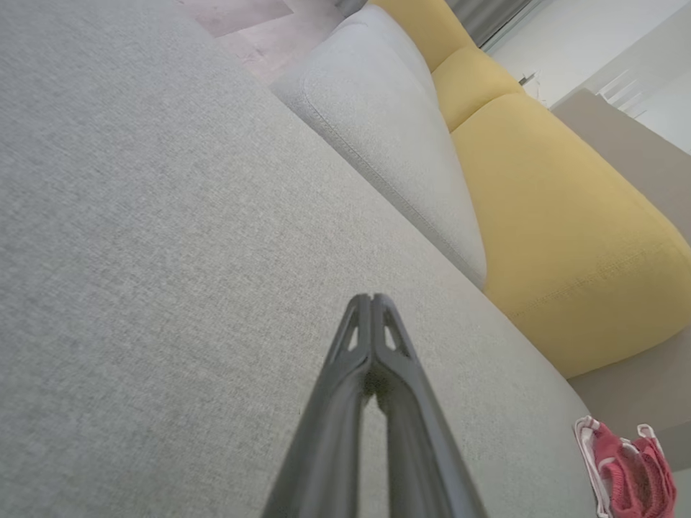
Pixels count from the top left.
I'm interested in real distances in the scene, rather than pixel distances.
The distance from the spot at pixel (49, 108) to the spot at pixel (631, 47) is 2086 mm.
From the viewpoint of this photo, the spot at pixel (431, 39) is 2436 mm away.
The z-distance from the camera to the spot at pixel (431, 114) is 1142 mm.
Of the spot at pixel (49, 108) and the spot at pixel (631, 47), the one sitting further away is the spot at pixel (631, 47).
The depth of the spot at pixel (512, 33) is 2752 mm.
The distance between the lens and the spot at pixel (618, 350) is 708 mm.
The spot at pixel (658, 378) lies at roughly 682 mm from the camera.
The distance from the spot at pixel (658, 378) to the spot at pixel (431, 114) is 945 mm.
